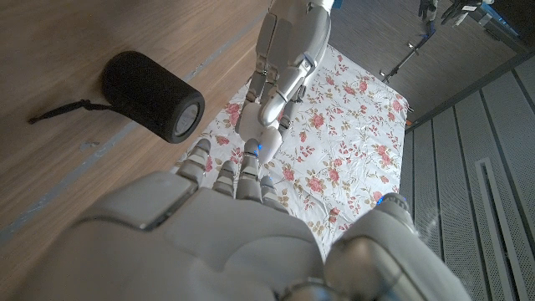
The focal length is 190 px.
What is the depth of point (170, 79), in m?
0.25
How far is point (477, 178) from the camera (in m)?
1.26
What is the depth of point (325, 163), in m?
0.78
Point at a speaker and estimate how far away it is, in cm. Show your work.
Pixel: (149, 95)
Endpoints: (136, 121), (166, 70)
Span in pixels = sqrt((166 - 136)^2 + (121 - 70)^2) = 59 px
True span: about 7.4 cm
Distance = focal length * true span / span in pixels = 190 * 7.4 / 59 = 23.8 cm
